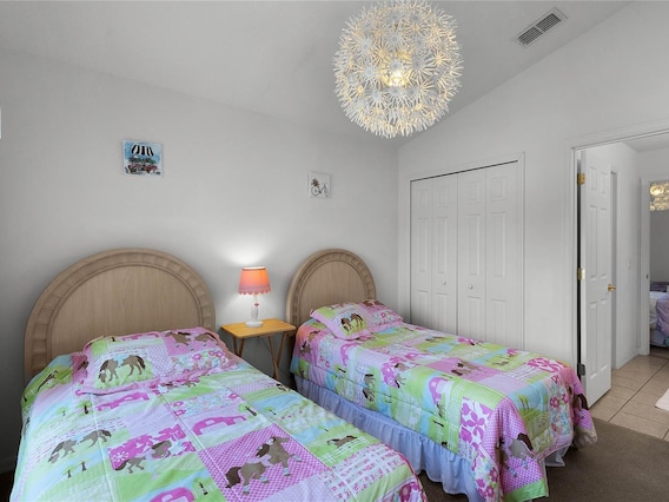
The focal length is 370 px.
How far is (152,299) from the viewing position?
2.64 meters

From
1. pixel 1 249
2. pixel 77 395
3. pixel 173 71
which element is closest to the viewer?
pixel 77 395

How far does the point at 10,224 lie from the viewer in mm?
2256

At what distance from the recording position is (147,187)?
2.71m

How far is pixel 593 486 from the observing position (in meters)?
2.09

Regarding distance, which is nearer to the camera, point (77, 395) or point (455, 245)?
point (77, 395)

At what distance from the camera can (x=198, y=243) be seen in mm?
2931

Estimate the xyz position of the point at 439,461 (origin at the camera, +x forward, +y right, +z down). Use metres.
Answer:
(2.07, 0.59, 1.18)

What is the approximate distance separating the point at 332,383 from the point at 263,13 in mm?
2531

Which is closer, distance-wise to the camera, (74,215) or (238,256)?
(74,215)

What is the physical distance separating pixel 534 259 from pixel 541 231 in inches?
9.6

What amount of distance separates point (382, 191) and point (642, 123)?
7.47 ft

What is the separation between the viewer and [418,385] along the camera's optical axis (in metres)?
2.17

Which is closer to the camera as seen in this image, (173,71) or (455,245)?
(173,71)

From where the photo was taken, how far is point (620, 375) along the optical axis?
3742mm

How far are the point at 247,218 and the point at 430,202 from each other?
1.93 meters

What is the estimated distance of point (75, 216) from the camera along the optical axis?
96.7 inches

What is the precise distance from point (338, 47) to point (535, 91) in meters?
1.72

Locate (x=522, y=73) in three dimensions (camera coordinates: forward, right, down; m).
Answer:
(3.18, 1.62, -1.53)

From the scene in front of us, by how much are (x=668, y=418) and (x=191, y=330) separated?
365cm

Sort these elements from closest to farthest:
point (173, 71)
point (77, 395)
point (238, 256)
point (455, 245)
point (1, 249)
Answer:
point (77, 395)
point (1, 249)
point (173, 71)
point (238, 256)
point (455, 245)

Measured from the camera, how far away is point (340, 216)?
12.4 feet

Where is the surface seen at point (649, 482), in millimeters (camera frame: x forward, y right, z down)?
(2109, 1821, 1336)
